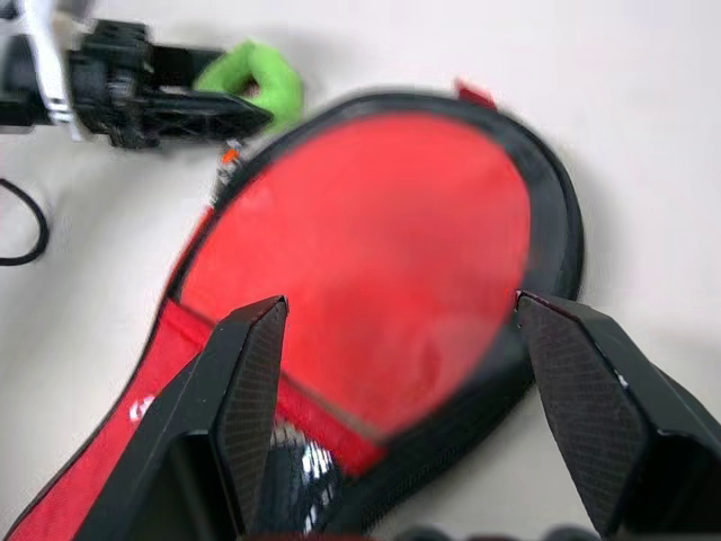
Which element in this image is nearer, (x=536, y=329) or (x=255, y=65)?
(x=536, y=329)

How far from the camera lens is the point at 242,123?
0.832ft

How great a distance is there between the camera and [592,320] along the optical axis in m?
0.078

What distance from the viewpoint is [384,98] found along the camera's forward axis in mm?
220

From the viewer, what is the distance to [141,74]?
238 millimetres

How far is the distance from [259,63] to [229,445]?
0.252m

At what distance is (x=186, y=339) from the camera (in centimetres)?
19.1

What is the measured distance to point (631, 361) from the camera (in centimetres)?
6.9

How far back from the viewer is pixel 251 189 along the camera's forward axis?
22.2 cm

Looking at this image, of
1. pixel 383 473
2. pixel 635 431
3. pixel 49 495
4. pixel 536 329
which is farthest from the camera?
pixel 49 495

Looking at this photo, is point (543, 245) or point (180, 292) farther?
point (180, 292)

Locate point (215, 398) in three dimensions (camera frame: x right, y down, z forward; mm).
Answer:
(-20, 19, 64)

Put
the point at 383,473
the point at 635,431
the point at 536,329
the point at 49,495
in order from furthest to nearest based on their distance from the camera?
the point at 49,495
the point at 383,473
the point at 536,329
the point at 635,431

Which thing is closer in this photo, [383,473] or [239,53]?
[383,473]

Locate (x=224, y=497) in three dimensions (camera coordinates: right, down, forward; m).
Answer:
(-0.019, 0.033, 0.063)

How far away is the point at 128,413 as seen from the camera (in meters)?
0.184

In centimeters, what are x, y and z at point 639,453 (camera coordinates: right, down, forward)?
(3.9, 2.6, 6.1)

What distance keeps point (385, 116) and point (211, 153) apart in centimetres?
12.5

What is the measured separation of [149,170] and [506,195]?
231 mm

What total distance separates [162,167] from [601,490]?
0.290 m

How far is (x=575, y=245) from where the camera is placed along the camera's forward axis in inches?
5.70

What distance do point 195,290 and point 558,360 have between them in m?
0.165
